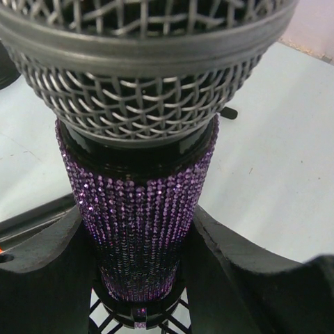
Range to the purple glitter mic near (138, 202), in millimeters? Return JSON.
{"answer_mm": 75}

